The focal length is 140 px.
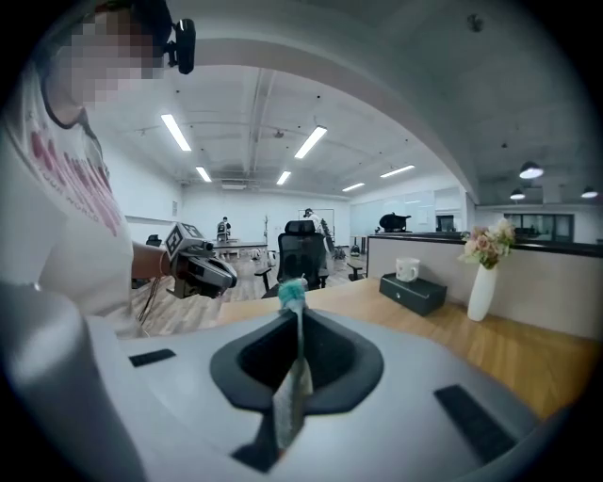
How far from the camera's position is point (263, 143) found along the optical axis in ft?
11.053

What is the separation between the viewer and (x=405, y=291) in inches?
16.97

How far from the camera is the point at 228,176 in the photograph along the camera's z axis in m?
4.685

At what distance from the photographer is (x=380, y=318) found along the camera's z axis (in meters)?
0.386

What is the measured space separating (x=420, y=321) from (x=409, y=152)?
16.711 feet

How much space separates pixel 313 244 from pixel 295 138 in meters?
3.229

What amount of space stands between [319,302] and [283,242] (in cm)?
112.5

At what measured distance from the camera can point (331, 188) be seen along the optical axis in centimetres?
576.8

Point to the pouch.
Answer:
[290,396]

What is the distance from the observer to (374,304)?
47.8 cm

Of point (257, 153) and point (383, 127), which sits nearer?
point (383, 127)

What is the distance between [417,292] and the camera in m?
0.390

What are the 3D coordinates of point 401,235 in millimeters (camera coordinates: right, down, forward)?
(509, -10, 630)

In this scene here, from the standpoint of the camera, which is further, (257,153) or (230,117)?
(257,153)

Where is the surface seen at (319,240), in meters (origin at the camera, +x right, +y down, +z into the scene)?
(0.199, 0.029, 1.504)

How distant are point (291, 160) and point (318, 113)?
2.010m

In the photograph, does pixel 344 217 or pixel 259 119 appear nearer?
pixel 259 119

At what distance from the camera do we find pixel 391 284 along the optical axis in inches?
19.92
